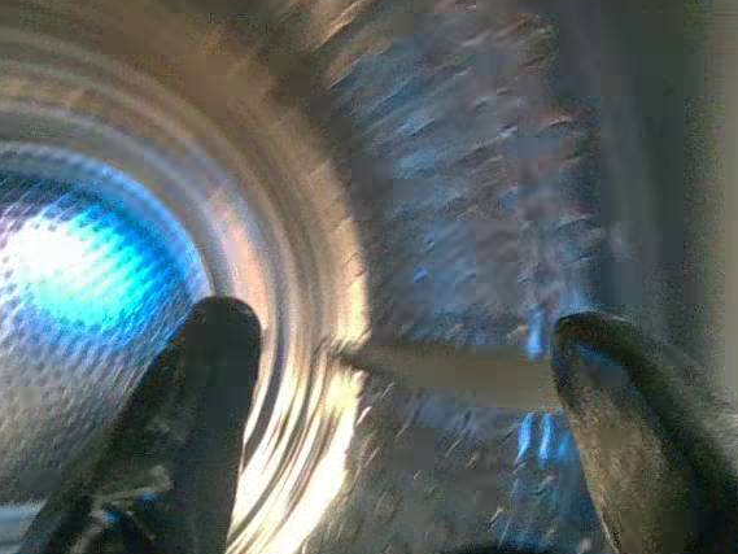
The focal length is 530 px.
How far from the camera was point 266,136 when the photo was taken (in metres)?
0.51

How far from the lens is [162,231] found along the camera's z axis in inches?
19.54

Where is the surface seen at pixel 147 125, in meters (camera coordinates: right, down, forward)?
(-0.200, -0.137, 0.470)

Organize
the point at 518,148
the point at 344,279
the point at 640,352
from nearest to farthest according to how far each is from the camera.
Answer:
the point at 640,352, the point at 518,148, the point at 344,279

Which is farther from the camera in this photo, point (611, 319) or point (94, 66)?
point (94, 66)

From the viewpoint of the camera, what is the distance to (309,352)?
537 millimetres

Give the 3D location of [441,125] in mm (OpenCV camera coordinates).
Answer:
(60, -125, 438)

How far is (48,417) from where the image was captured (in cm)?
45.6

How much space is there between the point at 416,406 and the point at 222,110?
1.063 feet

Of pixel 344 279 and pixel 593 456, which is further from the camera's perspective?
pixel 344 279

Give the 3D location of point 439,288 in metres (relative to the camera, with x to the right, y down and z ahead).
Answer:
(0.063, 0.011, 0.477)

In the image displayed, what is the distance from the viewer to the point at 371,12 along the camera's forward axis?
41.1 centimetres

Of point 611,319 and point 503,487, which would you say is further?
point 503,487

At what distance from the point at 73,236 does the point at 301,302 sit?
21.9cm

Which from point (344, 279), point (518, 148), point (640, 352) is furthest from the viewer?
point (344, 279)

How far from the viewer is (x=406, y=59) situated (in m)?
0.42

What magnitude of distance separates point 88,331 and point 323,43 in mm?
328

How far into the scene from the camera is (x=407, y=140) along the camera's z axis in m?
0.47

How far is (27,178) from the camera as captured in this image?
452mm

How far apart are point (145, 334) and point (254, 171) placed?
187mm

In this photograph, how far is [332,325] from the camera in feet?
1.77

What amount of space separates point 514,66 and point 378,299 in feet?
0.81
